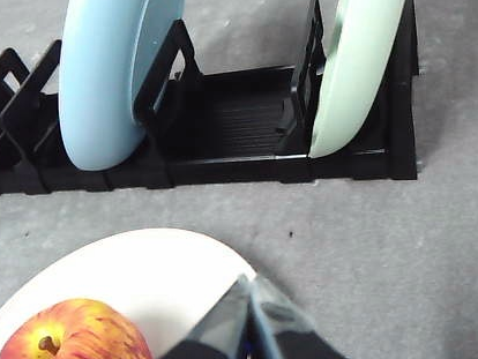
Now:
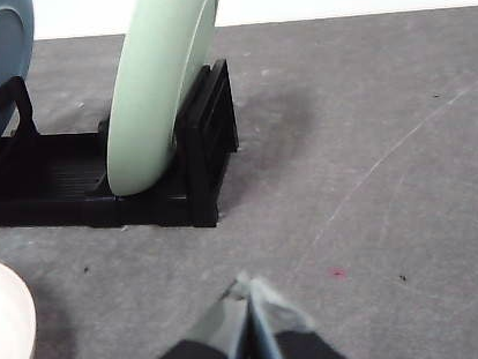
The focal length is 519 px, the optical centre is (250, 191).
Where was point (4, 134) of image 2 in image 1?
[170, 77]
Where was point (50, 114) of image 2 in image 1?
[198, 40]
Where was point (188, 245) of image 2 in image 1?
[392, 203]
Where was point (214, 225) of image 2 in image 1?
[415, 177]
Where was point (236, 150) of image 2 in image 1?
[418, 73]
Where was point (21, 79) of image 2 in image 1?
[181, 21]
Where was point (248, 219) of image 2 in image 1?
[455, 168]
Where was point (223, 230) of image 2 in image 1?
[427, 183]
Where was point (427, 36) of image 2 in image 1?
out of view
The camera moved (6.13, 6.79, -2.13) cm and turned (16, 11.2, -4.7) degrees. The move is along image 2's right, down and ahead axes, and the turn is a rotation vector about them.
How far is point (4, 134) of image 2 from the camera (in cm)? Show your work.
Same point in image 1: (170, 77)
Lens distortion: small
With the camera's turn undone = (170, 77) rotated by (-16, -11.2, 4.7) degrees = (68, 212)
Shift in y = 212 - 134 = 78 px
Pixels from centre = 212 - 191 = 21 px
Depth = (focal length * move down - pixels from centre * move ahead) / shift = (519 * 6.79 - 21 * (-2.13)) / 78 = (3524.01 - (-44.73)) / 78 = 3568.74 / 78 = 45.8 cm
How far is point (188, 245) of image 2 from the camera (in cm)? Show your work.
Same point in image 1: (392, 203)
Lens distortion: small
With the camera's turn undone = (392, 203) rotated by (-16, -11.2, 4.7) degrees = (283, 358)
Shift in y = 358 - 245 = 113 px
Pixels from centre = 358 - 191 = 167 px
Depth = (focal length * move down - pixels from centre * move ahead) / shift = (519 * 6.79 - 167 * (-2.13)) / 113 = (3524.01 - (-355.71)) / 113 = 3879.72 / 113 = 34.3 cm
